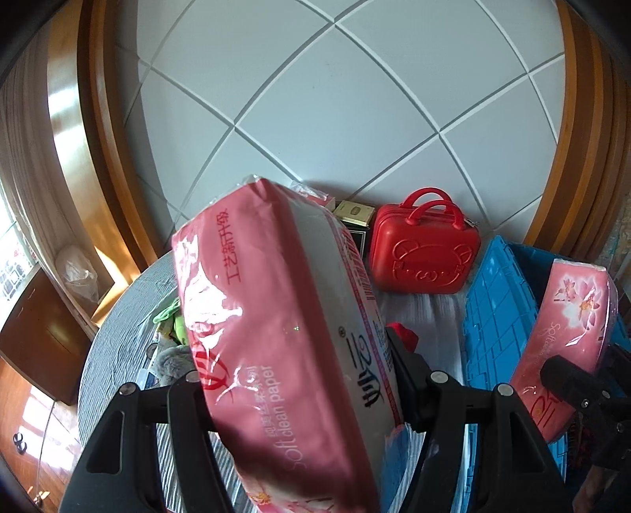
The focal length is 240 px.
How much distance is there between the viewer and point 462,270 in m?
0.585

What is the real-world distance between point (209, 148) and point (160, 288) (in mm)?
500

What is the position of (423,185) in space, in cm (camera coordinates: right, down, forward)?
(33.2, -25.0, 66.3)

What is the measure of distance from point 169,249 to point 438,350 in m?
1.103

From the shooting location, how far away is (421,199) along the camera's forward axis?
606 millimetres

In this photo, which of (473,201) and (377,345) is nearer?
(377,345)

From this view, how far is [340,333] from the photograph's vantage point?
6.4 cm

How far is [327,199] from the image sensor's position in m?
0.634

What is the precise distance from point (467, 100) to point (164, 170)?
1.020 metres

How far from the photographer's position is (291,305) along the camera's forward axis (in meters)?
0.059

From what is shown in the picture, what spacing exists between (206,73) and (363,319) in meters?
0.789

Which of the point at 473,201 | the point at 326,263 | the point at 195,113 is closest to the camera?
the point at 326,263

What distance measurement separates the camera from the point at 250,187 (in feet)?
0.223

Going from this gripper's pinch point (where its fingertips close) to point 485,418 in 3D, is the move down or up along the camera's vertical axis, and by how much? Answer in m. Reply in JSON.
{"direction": "down", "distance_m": 0.019}

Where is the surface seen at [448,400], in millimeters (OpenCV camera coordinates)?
(44, 44, 62)

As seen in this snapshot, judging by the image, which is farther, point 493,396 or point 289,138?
point 289,138

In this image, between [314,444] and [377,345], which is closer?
[314,444]

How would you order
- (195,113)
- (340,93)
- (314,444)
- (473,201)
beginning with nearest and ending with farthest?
(314,444) → (340,93) → (195,113) → (473,201)

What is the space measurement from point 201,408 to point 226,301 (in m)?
0.041

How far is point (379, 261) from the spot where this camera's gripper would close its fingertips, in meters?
0.519

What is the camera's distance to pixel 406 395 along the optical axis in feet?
0.241

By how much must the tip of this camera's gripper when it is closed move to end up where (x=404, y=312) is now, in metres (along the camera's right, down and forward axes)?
(0.246, 0.092, 0.502)

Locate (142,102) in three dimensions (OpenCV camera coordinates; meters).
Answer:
(-0.601, -0.571, 0.530)

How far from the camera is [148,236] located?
31.50 inches

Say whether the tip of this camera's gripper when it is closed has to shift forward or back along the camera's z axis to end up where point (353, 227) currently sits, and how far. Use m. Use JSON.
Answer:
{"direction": "forward", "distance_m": 0.506}

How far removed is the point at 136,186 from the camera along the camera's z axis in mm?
691

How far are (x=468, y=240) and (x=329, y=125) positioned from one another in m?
0.483
